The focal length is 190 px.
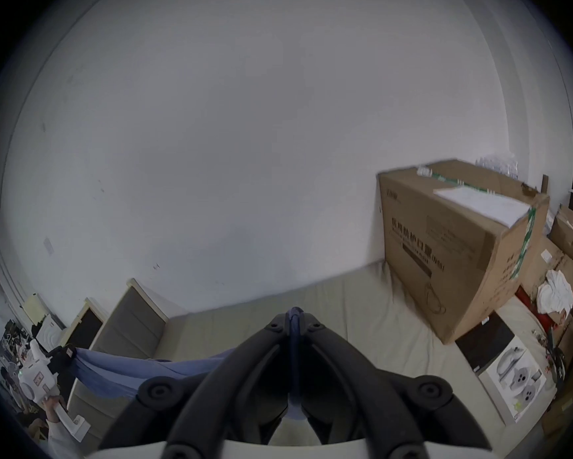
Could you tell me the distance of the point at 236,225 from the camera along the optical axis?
0.843 meters

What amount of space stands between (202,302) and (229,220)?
0.595 meters

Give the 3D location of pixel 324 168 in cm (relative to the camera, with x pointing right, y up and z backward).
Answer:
(16.1, 26.0, -75.9)

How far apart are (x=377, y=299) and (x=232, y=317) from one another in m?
0.761

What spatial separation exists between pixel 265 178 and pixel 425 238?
2.160ft

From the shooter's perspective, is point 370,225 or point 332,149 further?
point 370,225

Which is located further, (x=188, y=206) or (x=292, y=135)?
(x=188, y=206)

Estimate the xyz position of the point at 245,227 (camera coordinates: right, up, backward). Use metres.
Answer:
(-0.189, 0.010, -0.851)

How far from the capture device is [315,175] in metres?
0.771

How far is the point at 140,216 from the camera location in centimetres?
77.6

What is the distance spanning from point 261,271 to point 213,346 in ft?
1.552

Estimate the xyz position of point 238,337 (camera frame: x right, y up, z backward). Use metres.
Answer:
(-0.238, -0.526, -0.802)

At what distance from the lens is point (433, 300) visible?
52.8 cm

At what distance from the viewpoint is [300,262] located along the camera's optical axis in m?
0.949

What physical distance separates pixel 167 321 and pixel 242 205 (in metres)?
1.009

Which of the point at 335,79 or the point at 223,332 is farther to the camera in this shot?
the point at 223,332

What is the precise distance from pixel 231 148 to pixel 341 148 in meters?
0.451

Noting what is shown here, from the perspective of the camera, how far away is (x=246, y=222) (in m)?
0.841

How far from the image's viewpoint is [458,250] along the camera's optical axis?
0.373 meters

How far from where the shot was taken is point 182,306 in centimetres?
104.1

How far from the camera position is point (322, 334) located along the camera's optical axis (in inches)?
3.11
